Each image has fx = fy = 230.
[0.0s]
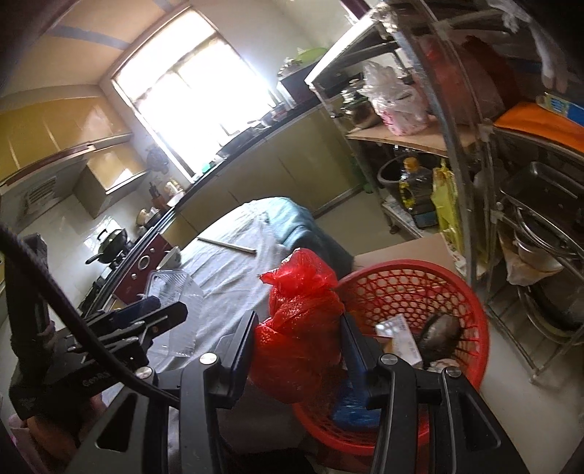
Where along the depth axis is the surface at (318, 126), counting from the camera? About 1.324 metres from the camera.
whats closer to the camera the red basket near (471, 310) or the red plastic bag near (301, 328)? Pretty sure it's the red plastic bag.
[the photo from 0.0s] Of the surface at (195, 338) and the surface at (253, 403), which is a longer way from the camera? The surface at (195, 338) sits farther back.
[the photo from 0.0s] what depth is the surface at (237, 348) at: Roughly 0.087 metres from the viewpoint.
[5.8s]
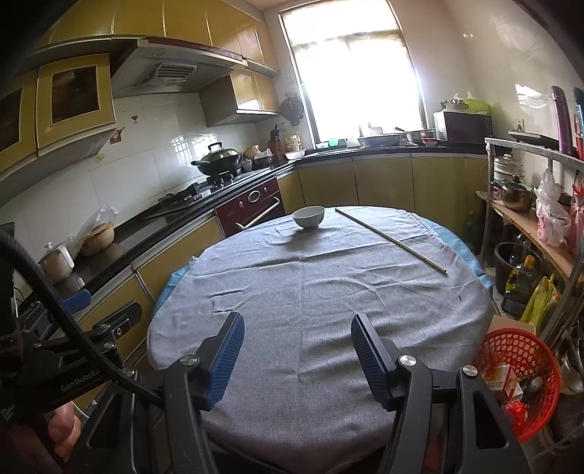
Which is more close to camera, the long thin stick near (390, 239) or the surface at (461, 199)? It looks like the long thin stick near (390, 239) is nearer.
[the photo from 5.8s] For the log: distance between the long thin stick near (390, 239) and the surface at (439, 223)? Approximately 1.175 metres.
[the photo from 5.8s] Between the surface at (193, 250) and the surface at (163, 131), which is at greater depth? The surface at (163, 131), by depth.
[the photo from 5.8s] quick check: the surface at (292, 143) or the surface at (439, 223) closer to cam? The nearer one is the surface at (439, 223).
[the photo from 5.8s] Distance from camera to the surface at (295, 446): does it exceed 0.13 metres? Yep
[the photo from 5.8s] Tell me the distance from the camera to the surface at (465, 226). 1.314 metres from the camera.
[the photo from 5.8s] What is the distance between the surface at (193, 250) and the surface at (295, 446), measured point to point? Roughly 0.723 metres in a straight line.
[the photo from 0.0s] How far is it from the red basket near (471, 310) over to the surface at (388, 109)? Straight line: 0.487 metres.
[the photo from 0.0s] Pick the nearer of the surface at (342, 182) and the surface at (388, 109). Going with the surface at (388, 109).
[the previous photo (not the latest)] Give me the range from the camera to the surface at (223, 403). About 0.065 metres.
